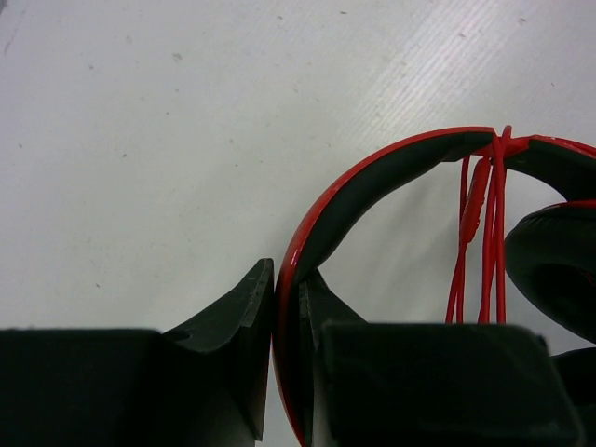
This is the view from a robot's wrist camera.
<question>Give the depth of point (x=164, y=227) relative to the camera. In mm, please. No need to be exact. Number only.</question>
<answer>332</answer>
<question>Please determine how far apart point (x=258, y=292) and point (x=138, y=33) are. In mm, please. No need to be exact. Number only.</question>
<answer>298</answer>
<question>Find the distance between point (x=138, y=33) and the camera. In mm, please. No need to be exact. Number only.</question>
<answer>306</answer>
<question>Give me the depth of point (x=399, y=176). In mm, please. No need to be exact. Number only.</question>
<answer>138</answer>
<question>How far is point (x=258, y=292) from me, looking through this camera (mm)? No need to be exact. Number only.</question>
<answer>108</answer>
